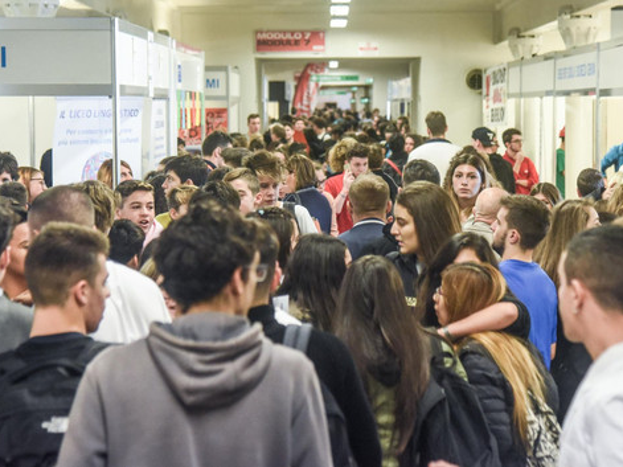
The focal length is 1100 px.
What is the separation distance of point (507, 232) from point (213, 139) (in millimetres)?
5954

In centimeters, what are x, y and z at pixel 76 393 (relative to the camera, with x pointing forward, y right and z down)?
(227, -49, 33)

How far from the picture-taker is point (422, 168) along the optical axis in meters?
6.66

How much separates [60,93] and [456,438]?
3605 mm

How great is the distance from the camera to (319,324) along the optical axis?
3.29 m

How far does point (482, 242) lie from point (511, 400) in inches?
34.0

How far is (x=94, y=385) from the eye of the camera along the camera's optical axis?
6.65 feet

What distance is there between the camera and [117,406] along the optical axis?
2.02 metres

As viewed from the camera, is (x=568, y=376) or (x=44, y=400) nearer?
(x=44, y=400)

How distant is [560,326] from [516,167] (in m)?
7.00

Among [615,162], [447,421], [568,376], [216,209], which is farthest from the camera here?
[615,162]

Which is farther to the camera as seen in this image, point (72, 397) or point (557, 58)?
point (557, 58)

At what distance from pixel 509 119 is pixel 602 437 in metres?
11.8

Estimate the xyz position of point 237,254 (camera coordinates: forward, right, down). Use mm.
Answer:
(2118, -143, 41)

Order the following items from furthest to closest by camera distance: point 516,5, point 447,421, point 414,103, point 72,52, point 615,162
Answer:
point 414,103 > point 516,5 > point 615,162 > point 72,52 > point 447,421

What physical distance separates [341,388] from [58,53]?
389cm

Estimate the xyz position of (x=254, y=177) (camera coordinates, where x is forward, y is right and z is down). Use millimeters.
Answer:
(5891, -305, -298)

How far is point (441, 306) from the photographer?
3640 millimetres

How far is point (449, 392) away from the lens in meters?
3.13

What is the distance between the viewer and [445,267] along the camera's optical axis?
4.08 metres

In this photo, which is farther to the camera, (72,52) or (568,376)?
(72,52)

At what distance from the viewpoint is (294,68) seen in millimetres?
37939

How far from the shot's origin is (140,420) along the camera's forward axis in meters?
2.02
